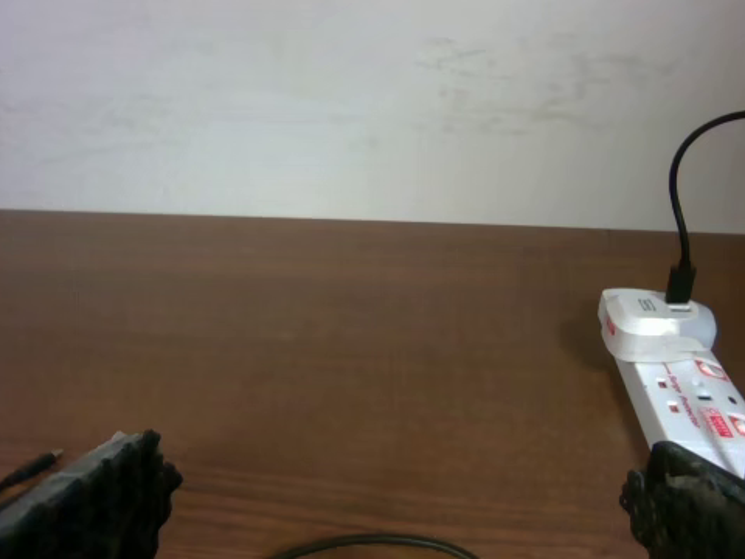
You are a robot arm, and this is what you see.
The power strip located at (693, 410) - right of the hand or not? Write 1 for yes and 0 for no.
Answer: 1
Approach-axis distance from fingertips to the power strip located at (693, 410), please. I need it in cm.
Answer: 17.8
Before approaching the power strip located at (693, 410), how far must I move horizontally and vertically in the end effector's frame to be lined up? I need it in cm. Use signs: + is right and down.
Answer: 17.7, 13.3
